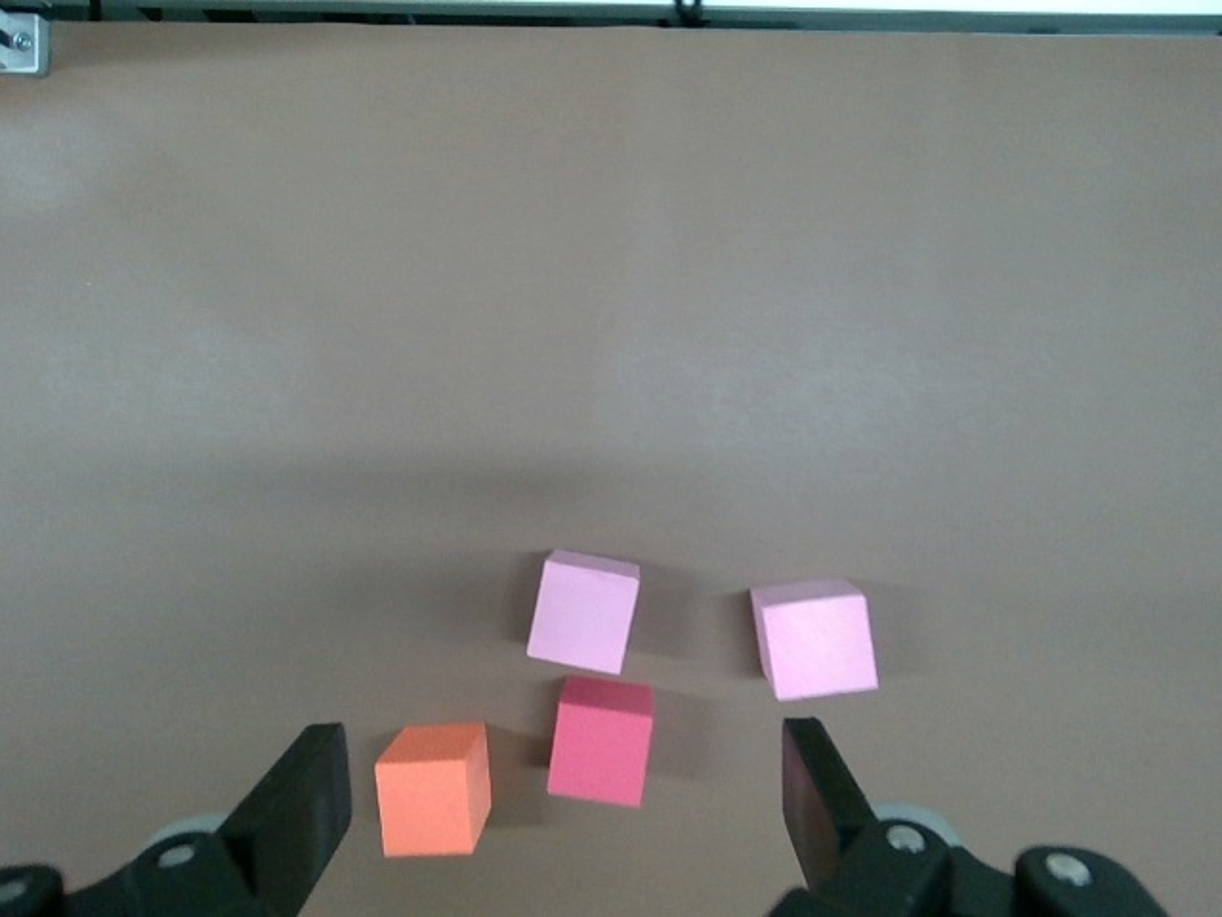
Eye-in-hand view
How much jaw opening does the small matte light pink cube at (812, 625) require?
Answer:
6.7 centimetres
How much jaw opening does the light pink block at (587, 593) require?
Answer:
6.0 centimetres
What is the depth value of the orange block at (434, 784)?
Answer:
46.9 centimetres
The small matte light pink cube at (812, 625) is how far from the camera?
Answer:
45.4 centimetres
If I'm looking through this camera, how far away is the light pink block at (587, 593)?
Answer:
46.2 centimetres
